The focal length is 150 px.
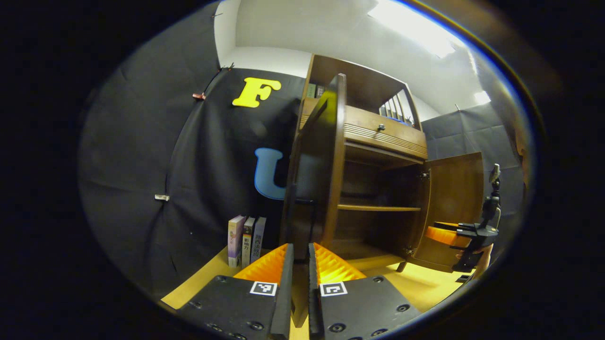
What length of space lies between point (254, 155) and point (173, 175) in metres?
0.496

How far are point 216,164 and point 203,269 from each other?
2.004ft

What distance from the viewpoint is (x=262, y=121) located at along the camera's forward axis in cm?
85.3

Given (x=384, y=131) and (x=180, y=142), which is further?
(x=180, y=142)

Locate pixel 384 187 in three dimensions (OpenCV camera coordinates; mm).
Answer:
(502, 103, 803)

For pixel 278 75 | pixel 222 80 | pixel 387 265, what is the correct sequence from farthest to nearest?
pixel 278 75 > pixel 222 80 > pixel 387 265

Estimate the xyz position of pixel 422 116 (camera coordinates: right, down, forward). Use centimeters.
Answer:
(169.6, -89.0, 145.4)

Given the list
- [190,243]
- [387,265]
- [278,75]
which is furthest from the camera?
[278,75]

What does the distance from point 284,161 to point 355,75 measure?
0.715 metres

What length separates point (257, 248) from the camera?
1.602 feet

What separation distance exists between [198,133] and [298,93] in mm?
737

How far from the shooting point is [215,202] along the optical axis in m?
0.721

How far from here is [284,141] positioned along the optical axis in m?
0.876

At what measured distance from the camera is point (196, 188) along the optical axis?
2.244 feet

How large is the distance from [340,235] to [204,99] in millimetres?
1315

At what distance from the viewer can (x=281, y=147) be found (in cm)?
86.8

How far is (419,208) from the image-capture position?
487 millimetres

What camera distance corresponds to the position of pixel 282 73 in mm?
941

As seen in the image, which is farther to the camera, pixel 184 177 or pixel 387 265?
pixel 184 177

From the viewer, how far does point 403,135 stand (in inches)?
19.34

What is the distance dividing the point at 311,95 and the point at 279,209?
0.741 metres

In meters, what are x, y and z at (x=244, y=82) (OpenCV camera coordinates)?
(-0.406, -0.737, 0.850)
